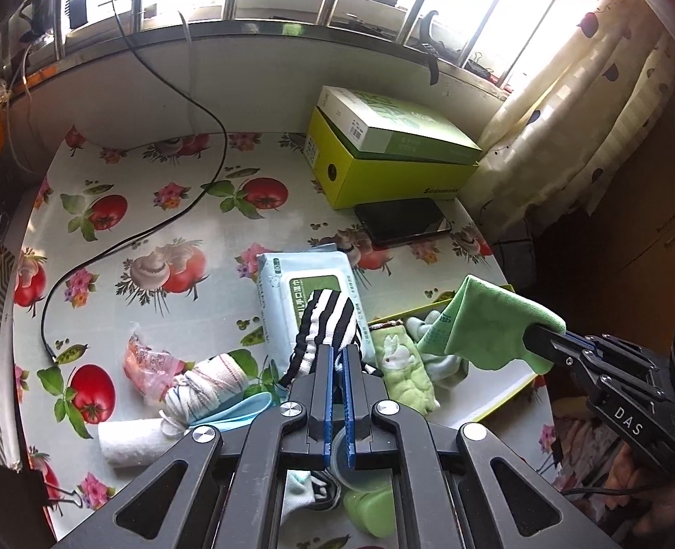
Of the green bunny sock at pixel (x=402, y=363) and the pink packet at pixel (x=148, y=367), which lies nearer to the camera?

pink packet

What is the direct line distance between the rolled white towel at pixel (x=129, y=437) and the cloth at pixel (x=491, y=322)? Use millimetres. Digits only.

326

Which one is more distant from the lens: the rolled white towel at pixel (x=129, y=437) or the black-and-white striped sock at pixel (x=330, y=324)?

rolled white towel

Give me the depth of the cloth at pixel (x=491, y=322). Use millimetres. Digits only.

171

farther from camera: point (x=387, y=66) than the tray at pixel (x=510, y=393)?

yes

